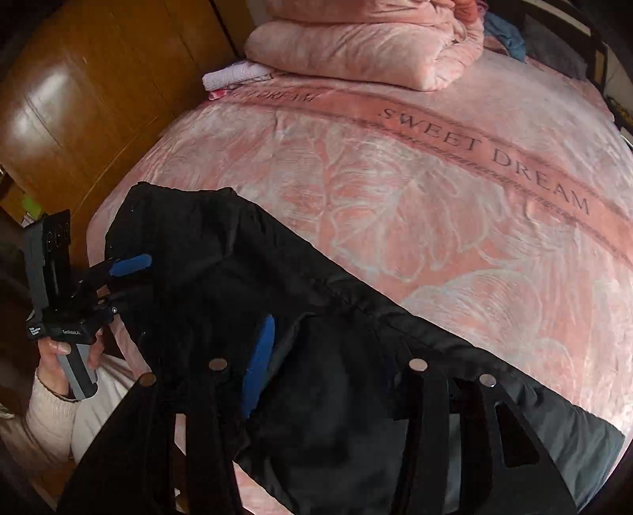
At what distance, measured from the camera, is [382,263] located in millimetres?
245

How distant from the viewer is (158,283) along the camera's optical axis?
26.3 centimetres

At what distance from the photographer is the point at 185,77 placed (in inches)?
48.70

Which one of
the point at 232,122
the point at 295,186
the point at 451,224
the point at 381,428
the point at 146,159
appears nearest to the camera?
the point at 381,428

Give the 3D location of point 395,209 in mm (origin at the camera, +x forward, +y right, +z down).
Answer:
(271, 90, -62)

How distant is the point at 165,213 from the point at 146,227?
46 mm

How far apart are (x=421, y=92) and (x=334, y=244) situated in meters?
0.420

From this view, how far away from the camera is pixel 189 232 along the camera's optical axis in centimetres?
27.9

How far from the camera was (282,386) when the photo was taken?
175 mm

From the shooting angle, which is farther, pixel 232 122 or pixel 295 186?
pixel 232 122

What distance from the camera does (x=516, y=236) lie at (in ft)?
0.707

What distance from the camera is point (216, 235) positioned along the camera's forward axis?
0.899 ft

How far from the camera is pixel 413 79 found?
378 millimetres

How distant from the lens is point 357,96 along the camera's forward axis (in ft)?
1.382

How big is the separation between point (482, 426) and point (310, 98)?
59.3 cm

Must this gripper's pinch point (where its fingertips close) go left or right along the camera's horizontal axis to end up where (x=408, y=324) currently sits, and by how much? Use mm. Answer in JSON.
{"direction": "right", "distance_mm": 75}

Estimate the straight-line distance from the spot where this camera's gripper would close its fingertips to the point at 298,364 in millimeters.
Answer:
69

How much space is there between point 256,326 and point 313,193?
18.7 centimetres

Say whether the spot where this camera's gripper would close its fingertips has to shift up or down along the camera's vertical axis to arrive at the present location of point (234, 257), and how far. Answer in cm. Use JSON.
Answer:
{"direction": "up", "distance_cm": 4.2}

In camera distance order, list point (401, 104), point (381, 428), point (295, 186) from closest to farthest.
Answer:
point (381, 428) → point (295, 186) → point (401, 104)

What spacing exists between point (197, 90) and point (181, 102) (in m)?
0.166

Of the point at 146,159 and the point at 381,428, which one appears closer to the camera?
the point at 381,428

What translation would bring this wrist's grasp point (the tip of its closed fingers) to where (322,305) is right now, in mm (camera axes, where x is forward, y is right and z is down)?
(87, 3, 2)

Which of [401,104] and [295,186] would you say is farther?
[401,104]

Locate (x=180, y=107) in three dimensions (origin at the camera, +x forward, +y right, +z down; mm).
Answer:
(1346, -1043, -1167)

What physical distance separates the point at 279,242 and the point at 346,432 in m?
0.196

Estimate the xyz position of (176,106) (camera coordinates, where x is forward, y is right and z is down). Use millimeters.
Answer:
(1317, -1065, -1168)
